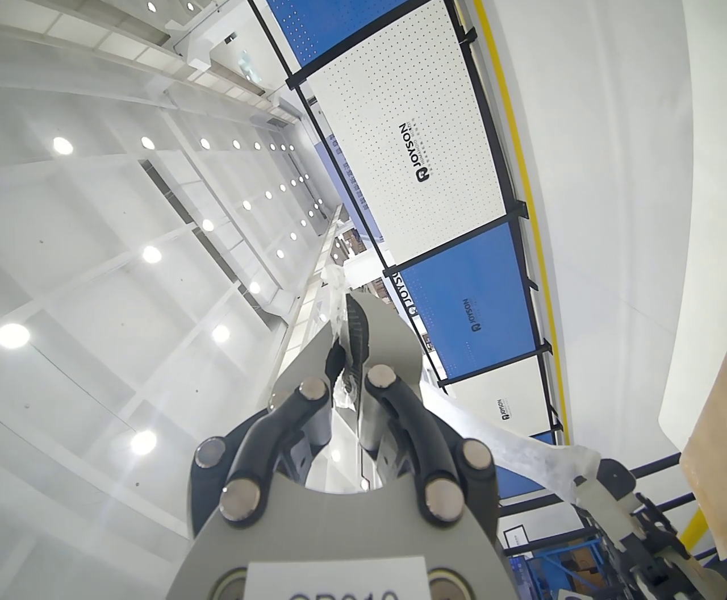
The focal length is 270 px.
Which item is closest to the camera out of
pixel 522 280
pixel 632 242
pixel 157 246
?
pixel 632 242

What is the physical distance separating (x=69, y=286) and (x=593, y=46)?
541.1 centimetres

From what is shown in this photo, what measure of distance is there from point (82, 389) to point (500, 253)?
4864 mm

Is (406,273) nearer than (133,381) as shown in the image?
Yes

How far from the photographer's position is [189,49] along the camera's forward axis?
230.51 inches

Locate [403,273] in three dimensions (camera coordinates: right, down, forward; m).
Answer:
(0.416, -0.240, 2.312)

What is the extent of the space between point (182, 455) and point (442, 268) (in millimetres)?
4305

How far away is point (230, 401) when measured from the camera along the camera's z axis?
4.802 metres

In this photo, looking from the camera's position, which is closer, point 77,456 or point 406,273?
point 406,273

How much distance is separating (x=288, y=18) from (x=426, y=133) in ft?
3.596

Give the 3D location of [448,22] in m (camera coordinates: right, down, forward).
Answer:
(0.584, -1.713, 1.502)

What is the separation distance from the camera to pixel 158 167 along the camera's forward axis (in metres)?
5.461

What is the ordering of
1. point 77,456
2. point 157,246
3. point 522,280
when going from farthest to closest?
point 157,246 > point 77,456 > point 522,280

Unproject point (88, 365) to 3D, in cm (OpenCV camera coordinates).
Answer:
(-337.6, 78.5, 337.3)

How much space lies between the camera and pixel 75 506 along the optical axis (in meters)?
2.666

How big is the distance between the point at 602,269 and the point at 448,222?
102.6cm

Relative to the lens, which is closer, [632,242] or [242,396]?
[632,242]

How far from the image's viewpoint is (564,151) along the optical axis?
132.2cm

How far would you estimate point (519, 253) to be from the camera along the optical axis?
219.1 centimetres

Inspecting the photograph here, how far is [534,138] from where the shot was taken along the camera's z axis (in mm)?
1498

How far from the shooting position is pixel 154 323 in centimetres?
427.1

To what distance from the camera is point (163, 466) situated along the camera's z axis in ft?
11.884

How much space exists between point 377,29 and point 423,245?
1.445 m
